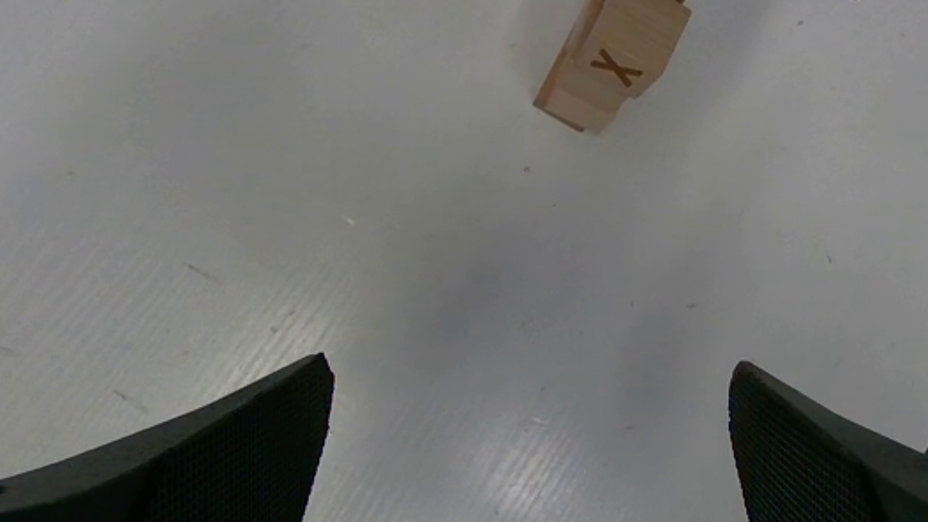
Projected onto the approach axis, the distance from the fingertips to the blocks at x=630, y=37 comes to 15.6 cm.
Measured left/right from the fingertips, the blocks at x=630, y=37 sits 3.3 cm to the right.
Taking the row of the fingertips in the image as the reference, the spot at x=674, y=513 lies below it.
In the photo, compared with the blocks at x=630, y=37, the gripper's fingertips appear lower.
